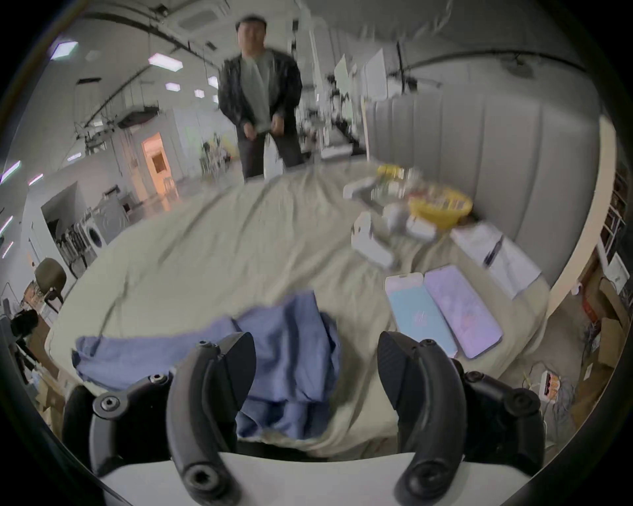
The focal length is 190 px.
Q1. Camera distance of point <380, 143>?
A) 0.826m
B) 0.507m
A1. A

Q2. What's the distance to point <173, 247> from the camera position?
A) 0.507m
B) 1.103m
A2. A

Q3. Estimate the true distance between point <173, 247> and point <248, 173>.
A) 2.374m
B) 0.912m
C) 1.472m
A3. B

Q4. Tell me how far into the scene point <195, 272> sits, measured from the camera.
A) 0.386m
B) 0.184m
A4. A

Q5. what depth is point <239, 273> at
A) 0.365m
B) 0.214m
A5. A

